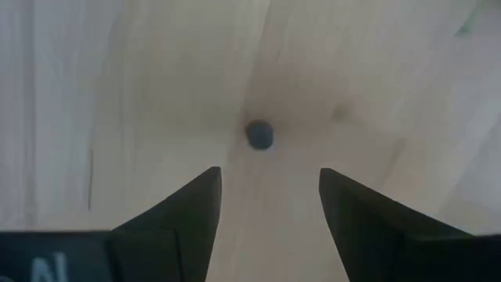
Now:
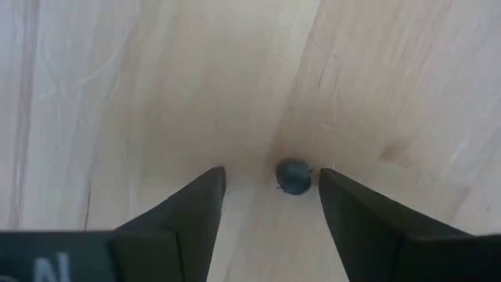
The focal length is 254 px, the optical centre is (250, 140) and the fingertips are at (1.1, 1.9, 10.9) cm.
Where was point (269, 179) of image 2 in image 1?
[241, 137]
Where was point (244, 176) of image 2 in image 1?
[220, 134]
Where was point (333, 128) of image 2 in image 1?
[290, 92]
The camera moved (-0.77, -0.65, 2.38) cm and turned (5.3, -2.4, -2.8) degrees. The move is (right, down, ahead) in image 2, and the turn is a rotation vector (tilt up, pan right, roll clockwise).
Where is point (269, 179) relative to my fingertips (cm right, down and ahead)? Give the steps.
Same point in image 1: (241, 137)
Lens distortion: small
With the camera's turn undone = (241, 137) rotated by (-5.3, 2.4, 2.8) degrees = (251, 160)
Disparity in y = 160 - 179 = -19 px
Pixels from centre = 160 - 140 = 20 px
Depth = (focal length · move down - pixels from centre · move ahead) / disparity = (254 · (-0.65) - 20 · 2.38) / (-19) = (-165.1 - 47.6) / (-19) = -212.7 / (-19) = 11.2 cm
Right of the camera = (x - centre x) · depth / focal length = (269 - 250) · 11.2 / 254 = 0.8 cm
Down from the camera = (y - centre y) · depth / focal length = (179 - 140) · 11.2 / 254 = 1.7 cm
Offset = (right, down, depth) - fingertips = (0.8, 1.7, 11.2) - (1.1, 1.9, 10.9) = (-0.3, -0.2, 0.3) cm
Between the fingers? yes
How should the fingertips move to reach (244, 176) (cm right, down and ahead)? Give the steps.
Same point in image 1: (220, 134)
Lens distortion: small
With the camera's turn undone = (220, 134) rotated by (-5.3, 2.4, 2.8) degrees = (230, 156)
Disparity in y = 156 - 176 = -20 px
Pixels from centre = 156 - 140 = 16 px
Depth = (focal length · move down - pixels from centre · move ahead) / disparity = (254 · (-0.65) - 16 · 2.38) / (-20) = (-165.1 - 38.08) / (-20) = -203.18 / (-20) = 10.2 cm
Right of the camera = (x - centre x) · depth / focal length = (244 - 250) · 10.2 / 254 = -0.2 cm
Down from the camera = (y - centre y) · depth / focal length = (176 - 140) · 10.2 / 254 = 1.4 cm
Offset = (right, down, depth) - fingertips = (-0.2, 1.4, 10.2) - (1.1, 1.9, 10.9) = (-1.3, -0.5, -0.7) cm
Between the fingers? yes
